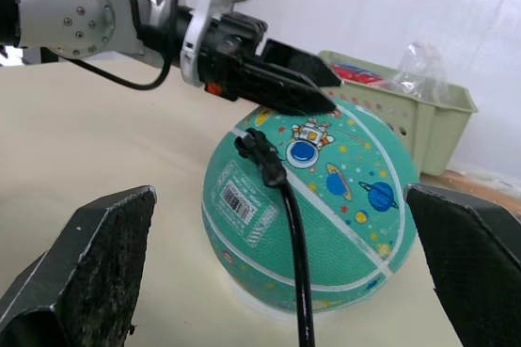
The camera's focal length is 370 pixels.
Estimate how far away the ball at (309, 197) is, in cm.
24.7
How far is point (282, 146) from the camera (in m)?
0.240
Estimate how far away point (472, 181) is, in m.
0.566
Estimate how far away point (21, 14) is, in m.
0.231
